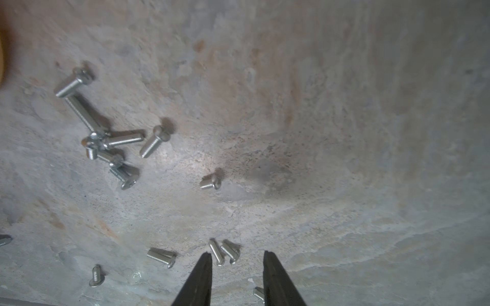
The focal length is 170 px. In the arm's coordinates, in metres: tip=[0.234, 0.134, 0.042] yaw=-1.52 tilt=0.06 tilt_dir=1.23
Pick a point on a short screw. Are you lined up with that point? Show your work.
Short screw: at (97, 277)
Going straight down, the gripper lands at: (241, 214)
Offset right in the image ≈ -0.137 m
Offset up in the image ≈ -0.080 m
Image right, in the arm's axes = (cos(yaw), sin(yaw)) = (cos(-1.52), sin(-1.52)) = (0.051, -0.999)
Image up, in the arm's axes = (-sin(yaw), cos(yaw)) = (0.999, 0.051)
Move = offset right × image right + offset up × image up = -0.137 × (0.051, -0.999) + (-0.080) × (0.999, 0.051) = (-0.087, 0.133) m
New position = tip + move = (0.234, 0.134) + (-0.087, 0.133) = (0.147, 0.267) m
Distance to move = √((-0.087)² + 0.133²) = 0.159 m
Lined up (within 0.02 m)? 0.159 ≥ 0.02, so no
